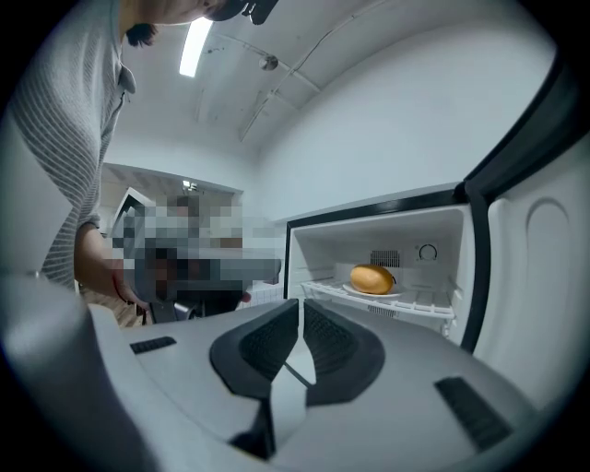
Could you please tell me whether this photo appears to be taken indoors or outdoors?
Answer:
It appears to be taken indoors, in a room with white walls and a white ceiling.
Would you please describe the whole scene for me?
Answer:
A grey gripper with dark jaw pads is in the foreground, facing an open white fridge or freezer compartment with a yellow-orange, rounded item inside. On the left, a person in a grey striped top stands near a blurred-out, pixelated area. The room has white walls and a bright light on the ceiling.
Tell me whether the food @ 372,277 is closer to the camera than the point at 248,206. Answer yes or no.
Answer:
yes
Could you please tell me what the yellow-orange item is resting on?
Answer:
It is resting on a white plate, which sits on a white wire shelf.
